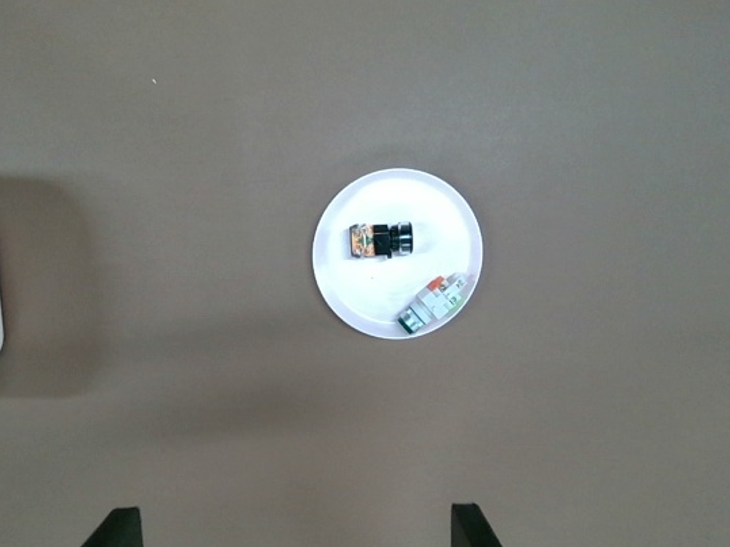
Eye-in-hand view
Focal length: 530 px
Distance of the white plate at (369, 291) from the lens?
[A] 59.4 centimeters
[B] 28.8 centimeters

A

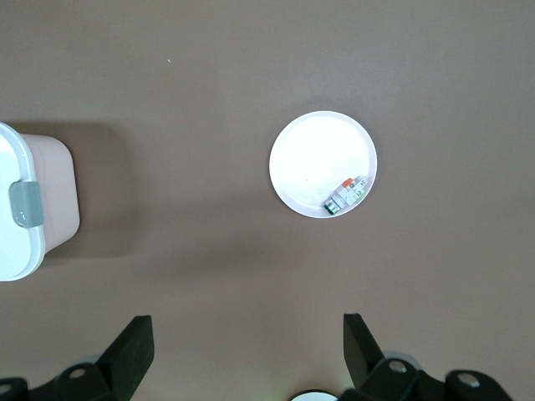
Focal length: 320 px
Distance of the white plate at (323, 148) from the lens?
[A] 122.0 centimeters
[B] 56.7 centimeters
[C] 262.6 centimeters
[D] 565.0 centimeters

B

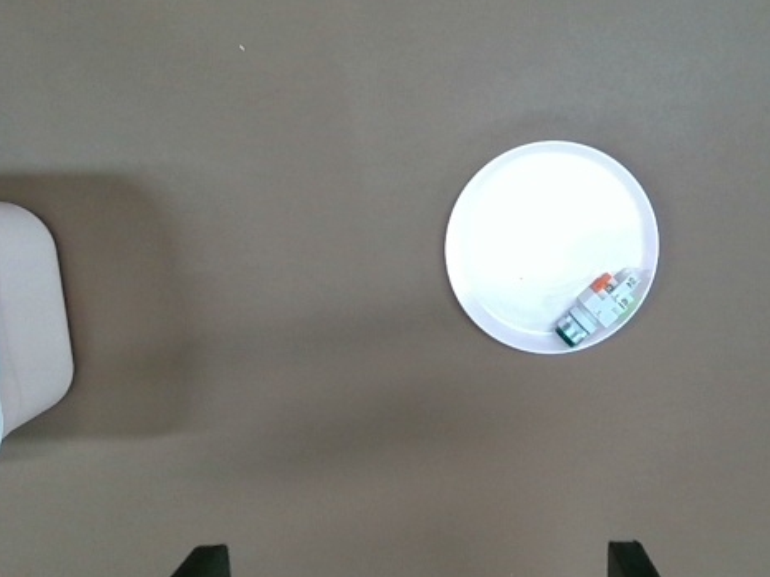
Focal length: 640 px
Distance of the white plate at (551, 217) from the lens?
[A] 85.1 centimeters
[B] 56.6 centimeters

B

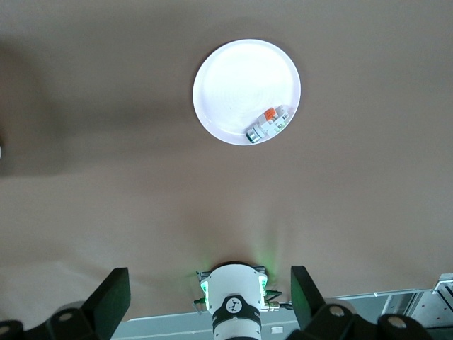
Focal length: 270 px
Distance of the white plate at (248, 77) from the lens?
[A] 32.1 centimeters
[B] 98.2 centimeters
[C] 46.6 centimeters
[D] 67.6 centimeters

C

